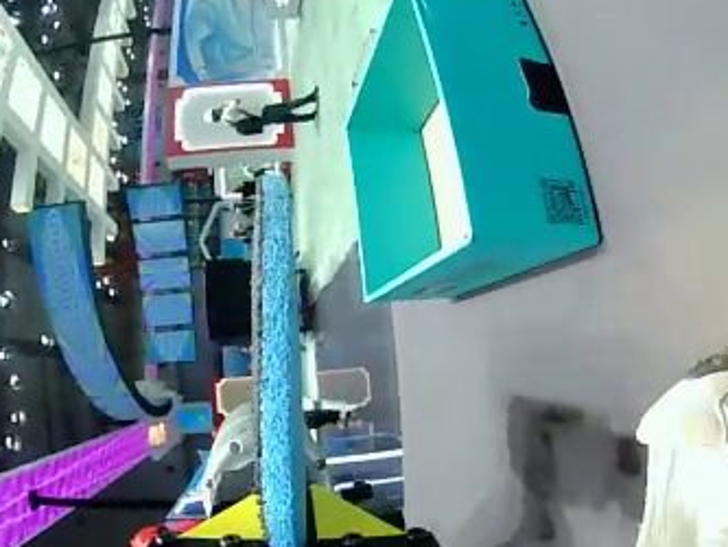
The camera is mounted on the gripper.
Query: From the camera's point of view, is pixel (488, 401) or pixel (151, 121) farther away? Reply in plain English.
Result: Pixel (151, 121) sits farther back.
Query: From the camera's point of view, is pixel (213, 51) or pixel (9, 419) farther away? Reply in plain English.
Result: Pixel (213, 51) sits farther back.
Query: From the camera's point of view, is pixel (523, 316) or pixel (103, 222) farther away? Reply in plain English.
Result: Pixel (103, 222) sits farther back.
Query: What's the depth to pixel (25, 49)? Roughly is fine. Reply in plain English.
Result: About 5.7m.
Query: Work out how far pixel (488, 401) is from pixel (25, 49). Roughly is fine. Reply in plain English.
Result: approx 8.7m
